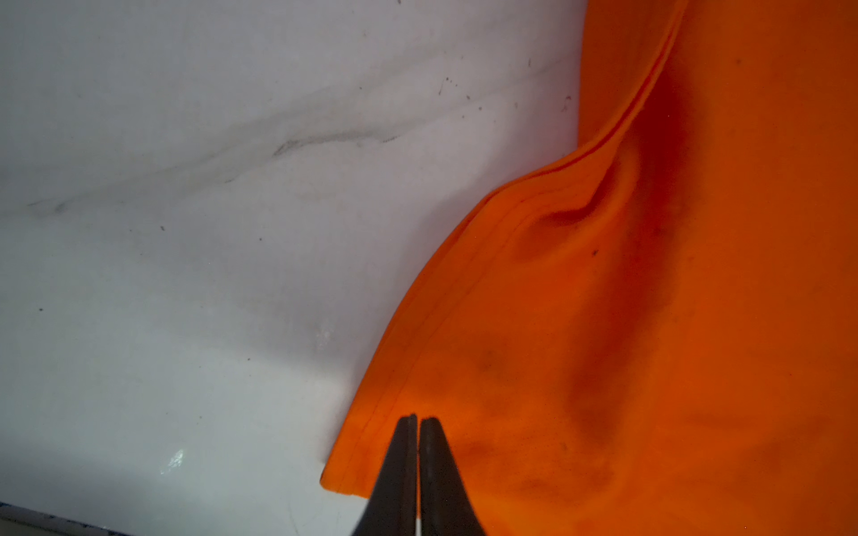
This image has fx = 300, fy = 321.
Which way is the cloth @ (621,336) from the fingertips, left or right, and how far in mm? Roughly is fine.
69 millimetres to the right
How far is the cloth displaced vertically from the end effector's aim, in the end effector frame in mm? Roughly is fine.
20 millimetres up
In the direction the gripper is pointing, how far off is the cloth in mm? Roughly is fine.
21 millimetres
